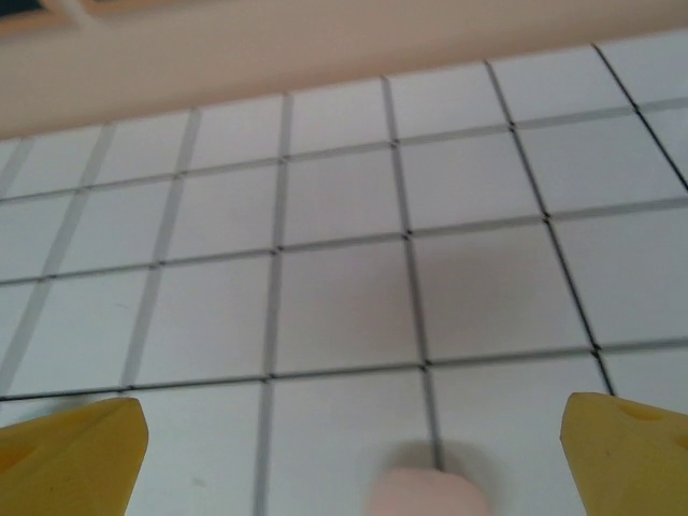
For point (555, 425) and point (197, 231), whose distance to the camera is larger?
It would be point (197, 231).

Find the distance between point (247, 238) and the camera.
Point (247, 238) sits about 0.338 meters away.

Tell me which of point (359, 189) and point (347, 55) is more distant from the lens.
Point (347, 55) is the more distant one.

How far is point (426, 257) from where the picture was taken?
0.302 meters from the camera.

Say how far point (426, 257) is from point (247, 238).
approx 0.141 meters

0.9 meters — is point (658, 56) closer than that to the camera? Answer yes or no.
yes

